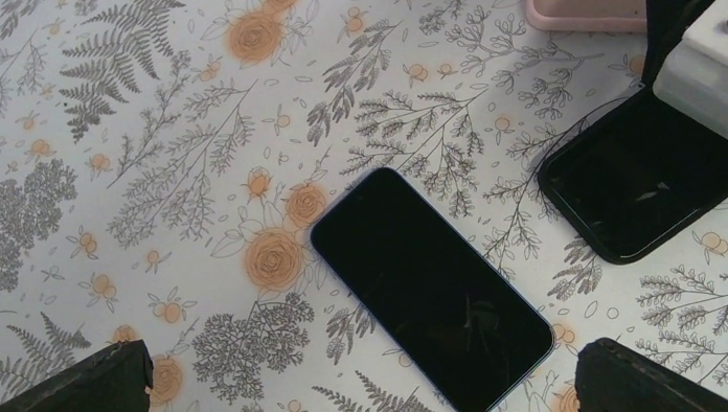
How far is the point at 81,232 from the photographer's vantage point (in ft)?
1.068

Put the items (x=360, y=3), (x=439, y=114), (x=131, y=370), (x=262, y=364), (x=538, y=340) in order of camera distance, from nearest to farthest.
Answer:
(x=131, y=370), (x=538, y=340), (x=262, y=364), (x=439, y=114), (x=360, y=3)

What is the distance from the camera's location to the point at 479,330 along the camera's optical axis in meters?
0.258

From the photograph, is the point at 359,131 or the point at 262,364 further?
the point at 359,131

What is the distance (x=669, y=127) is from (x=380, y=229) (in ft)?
0.599

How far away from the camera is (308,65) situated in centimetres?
32.9

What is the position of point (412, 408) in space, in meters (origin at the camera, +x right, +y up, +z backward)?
(0.028, -0.116, -0.260)

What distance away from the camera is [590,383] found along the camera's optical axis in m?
0.090

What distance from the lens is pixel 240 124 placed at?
1.068 feet

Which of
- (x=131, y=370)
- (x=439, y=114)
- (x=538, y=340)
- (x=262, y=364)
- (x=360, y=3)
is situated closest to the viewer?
(x=131, y=370)

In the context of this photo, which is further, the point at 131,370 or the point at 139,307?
the point at 139,307

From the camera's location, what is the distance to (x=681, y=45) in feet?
0.567

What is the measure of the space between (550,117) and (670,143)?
0.224 ft

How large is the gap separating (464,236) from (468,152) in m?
0.055

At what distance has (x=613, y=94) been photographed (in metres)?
0.286

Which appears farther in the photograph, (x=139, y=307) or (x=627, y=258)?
(x=139, y=307)

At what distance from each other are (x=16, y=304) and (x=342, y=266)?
24.5cm

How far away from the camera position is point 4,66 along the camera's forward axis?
379mm

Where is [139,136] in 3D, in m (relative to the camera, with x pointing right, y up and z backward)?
(-0.171, 0.053, -0.338)

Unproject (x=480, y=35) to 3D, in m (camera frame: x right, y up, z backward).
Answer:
(0.080, 0.118, -0.312)

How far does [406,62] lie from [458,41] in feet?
0.126

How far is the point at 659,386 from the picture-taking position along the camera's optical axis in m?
0.071

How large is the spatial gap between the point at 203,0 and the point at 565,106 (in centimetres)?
28.7
